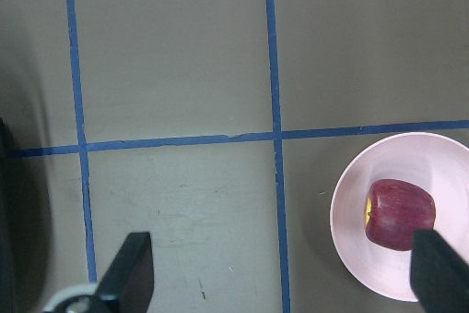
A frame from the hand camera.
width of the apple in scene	6.5 cm
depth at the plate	51.2 cm
